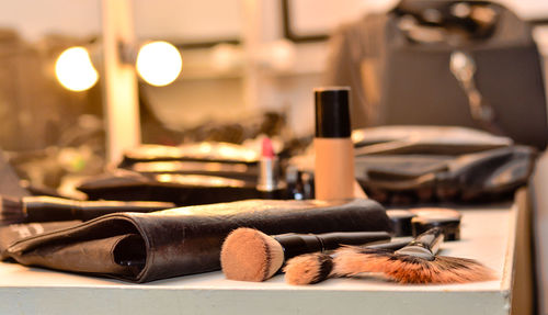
Could you estimate how far the glowing lamp at (159, 63) is from the camera?
About 1.63 meters.
Which is the more faraway one, the makeup brush at (277, 249) or the black bottle cap?
The black bottle cap.
The brush with dark handle at (81, 207) is how far from the camera?
About 1.00 meters.
Find the distance between the foundation bottle and the camera.
About 1.04 meters.
distance camera the point at (129, 162)
About 1.25 meters.
What distance separates the point at (482, 49) from the camera?
About 1.65 meters.
Estimate how far the glowing lamp at (159, 63) lies from the black bottle cap at (332, 112) in the physical scene.
About 0.64 meters.
Between the point at (465, 47) and the point at (198, 36), which is at greater depth?
The point at (198, 36).
